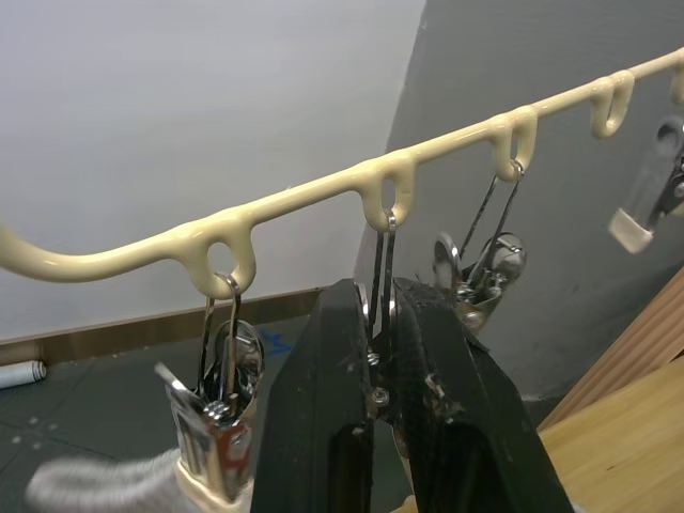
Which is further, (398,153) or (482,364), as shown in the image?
(398,153)

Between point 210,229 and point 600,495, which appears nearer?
point 210,229

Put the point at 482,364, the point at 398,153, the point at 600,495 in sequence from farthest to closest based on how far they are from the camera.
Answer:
the point at 600,495 → the point at 398,153 → the point at 482,364

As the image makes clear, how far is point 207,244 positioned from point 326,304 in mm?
29

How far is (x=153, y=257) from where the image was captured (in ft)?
0.283

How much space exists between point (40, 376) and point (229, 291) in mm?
1019

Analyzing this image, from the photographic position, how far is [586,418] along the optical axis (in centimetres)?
33.5

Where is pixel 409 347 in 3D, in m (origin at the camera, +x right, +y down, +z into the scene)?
(0.012, 0.017, 0.074)

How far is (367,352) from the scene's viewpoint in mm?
71

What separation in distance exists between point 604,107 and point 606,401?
31.4 centimetres

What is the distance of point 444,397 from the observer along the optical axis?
6.1 centimetres

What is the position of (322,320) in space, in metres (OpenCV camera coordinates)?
(-0.004, 0.012, 0.078)

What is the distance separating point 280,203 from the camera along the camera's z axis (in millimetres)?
94

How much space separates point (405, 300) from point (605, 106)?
0.344 ft

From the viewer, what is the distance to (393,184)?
10.4 cm

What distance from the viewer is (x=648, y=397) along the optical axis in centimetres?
36.5

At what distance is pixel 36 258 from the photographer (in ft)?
0.254

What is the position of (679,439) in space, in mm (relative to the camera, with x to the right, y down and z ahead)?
(275, 152, 334)

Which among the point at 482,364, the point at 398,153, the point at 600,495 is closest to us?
the point at 482,364

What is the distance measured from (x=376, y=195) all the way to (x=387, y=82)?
851 millimetres

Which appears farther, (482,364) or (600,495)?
(600,495)

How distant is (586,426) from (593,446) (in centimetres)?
1.6

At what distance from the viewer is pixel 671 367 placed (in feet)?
1.311
